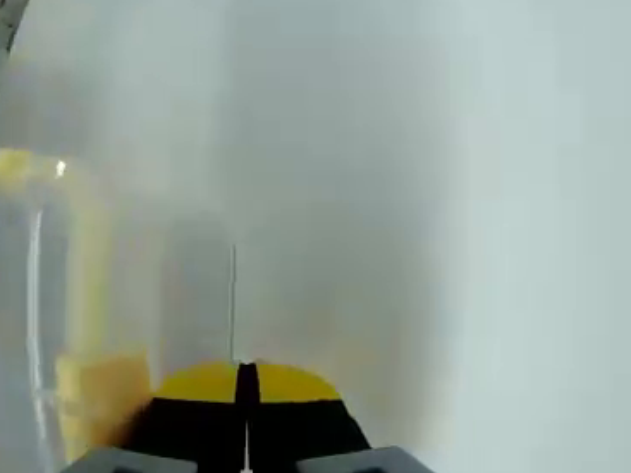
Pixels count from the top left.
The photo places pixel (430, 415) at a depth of 5 inches.
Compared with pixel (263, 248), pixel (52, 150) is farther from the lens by 2 inches.
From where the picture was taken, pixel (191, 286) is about 7 inches away.
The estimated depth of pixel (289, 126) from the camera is 6 inches.
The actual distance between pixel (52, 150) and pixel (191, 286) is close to 6 inches.
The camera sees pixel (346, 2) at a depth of 6 inches.
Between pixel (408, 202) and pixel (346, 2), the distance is 4 inches.
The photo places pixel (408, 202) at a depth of 6 inches.
